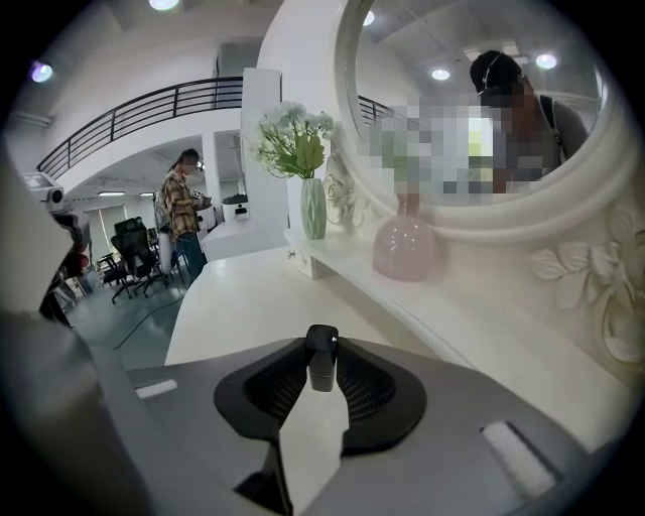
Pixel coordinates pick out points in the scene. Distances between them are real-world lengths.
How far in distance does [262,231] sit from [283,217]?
180mm

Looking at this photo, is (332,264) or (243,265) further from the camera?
(243,265)

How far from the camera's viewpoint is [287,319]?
243 mm

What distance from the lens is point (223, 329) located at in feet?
0.727

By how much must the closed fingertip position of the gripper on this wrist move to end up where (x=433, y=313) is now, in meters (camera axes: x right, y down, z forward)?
(0.114, -0.003, 0.015)

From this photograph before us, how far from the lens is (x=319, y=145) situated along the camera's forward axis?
264 mm

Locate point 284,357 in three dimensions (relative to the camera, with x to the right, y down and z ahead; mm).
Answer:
(-20, 52, 73)

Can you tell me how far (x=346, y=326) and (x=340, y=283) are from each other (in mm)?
123

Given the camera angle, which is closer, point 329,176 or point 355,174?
point 355,174

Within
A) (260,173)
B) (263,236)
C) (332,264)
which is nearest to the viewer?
(332,264)

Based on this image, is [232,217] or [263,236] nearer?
[263,236]

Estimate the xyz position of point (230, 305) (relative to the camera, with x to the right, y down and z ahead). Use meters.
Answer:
(-0.190, 0.091, 0.279)

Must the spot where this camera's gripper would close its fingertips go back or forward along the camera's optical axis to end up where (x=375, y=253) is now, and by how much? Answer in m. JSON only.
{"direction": "forward", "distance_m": 0.094}

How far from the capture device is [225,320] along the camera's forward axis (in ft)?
0.785

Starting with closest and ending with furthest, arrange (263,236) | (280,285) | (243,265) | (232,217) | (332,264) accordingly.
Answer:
(332,264) → (280,285) → (243,265) → (263,236) → (232,217)

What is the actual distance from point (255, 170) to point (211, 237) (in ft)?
1.815

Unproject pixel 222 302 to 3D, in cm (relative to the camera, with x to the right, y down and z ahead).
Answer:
(-21.6, 8.9, 28.7)

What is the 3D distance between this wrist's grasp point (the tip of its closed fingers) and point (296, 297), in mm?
198

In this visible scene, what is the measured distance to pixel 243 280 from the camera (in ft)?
1.216

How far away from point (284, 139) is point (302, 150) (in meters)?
0.042

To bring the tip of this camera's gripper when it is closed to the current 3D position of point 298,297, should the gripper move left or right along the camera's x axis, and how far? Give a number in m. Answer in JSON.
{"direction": "left", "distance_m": 0.040}

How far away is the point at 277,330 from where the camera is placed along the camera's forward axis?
223mm

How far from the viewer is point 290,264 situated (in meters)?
0.443

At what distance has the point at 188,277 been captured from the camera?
1.913m

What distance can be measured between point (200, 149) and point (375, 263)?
167.86 inches

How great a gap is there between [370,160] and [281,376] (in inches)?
13.50

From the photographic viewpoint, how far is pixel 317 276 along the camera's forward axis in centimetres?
35.7
